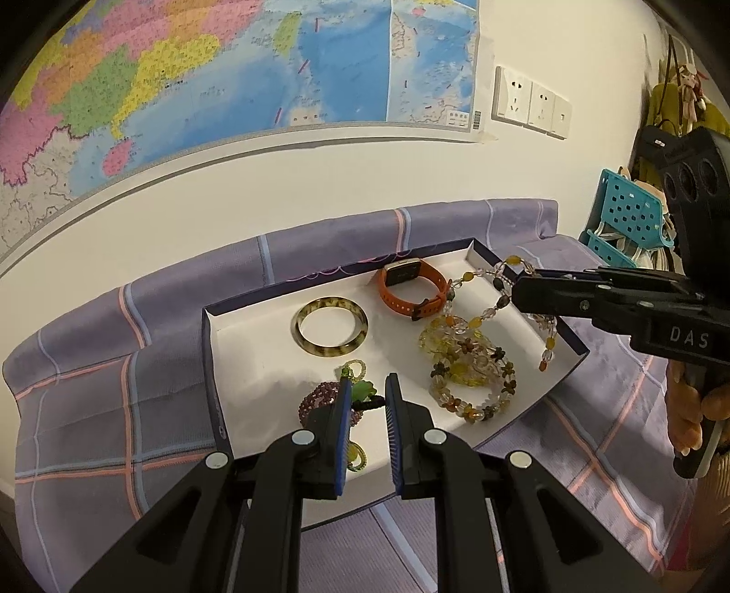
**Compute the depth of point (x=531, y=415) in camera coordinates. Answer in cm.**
19.0 cm

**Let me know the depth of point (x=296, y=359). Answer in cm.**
21.7 cm

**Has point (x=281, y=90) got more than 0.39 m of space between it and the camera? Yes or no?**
no

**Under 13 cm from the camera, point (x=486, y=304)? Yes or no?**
no

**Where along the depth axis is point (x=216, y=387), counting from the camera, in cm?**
17.7 cm

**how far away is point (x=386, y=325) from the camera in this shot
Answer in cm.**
24.6 cm

